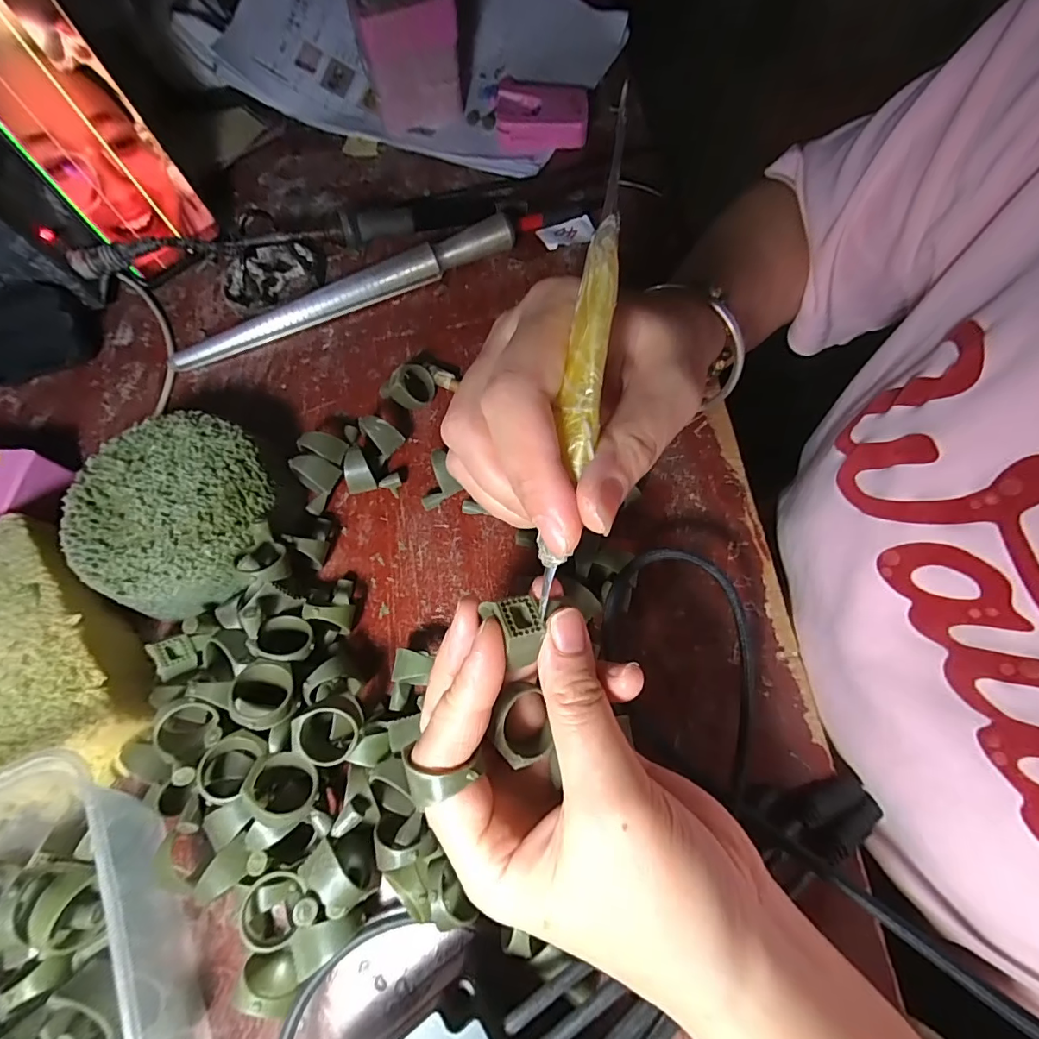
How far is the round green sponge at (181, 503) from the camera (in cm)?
26.0
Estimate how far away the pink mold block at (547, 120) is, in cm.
38.8
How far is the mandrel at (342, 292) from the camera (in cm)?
32.8
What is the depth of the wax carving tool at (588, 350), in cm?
14.6
